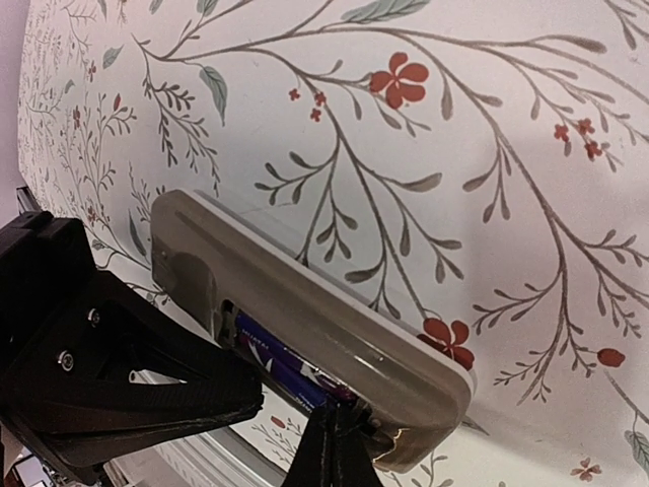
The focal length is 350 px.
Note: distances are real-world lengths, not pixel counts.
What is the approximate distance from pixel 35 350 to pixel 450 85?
0.14m

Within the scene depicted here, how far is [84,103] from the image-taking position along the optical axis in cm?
19.1

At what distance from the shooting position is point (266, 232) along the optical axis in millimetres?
119

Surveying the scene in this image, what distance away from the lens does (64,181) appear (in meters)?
0.24

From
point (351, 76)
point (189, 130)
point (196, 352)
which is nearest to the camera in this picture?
point (351, 76)

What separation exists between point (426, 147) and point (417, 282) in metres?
0.04

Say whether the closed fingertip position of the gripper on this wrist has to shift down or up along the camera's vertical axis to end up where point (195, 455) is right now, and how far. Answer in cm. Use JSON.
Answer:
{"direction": "down", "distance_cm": 11.2}

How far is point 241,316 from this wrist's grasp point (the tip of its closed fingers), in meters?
0.04

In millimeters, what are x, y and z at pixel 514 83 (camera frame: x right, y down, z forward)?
(44, -37, 67)

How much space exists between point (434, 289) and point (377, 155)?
3.9 cm

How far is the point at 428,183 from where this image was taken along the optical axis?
0.09 metres

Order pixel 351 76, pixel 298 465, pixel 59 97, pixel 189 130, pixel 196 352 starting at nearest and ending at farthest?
pixel 298 465
pixel 351 76
pixel 196 352
pixel 189 130
pixel 59 97

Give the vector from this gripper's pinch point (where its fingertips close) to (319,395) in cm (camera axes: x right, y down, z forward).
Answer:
(-0.3, -0.8, 0.0)

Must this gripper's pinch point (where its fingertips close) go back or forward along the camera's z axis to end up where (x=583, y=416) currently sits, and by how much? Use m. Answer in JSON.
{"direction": "back", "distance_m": 0.022}

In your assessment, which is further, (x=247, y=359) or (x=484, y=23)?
(x=247, y=359)

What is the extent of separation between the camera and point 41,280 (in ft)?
0.30

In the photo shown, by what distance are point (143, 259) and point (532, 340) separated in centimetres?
18.7

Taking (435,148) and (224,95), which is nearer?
(435,148)

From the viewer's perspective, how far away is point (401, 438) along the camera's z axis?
83mm

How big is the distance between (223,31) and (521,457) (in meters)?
0.18

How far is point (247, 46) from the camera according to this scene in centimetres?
10.5

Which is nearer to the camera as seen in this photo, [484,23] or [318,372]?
[484,23]

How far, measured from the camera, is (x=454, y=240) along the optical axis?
8.4 centimetres

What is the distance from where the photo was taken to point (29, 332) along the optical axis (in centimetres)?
8.4

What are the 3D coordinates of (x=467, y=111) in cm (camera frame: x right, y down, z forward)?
(3.4, -3.1, 7.5)

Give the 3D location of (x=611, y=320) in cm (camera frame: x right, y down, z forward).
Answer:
(7.2, 2.0, 6.5)

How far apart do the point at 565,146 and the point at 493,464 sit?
0.10m
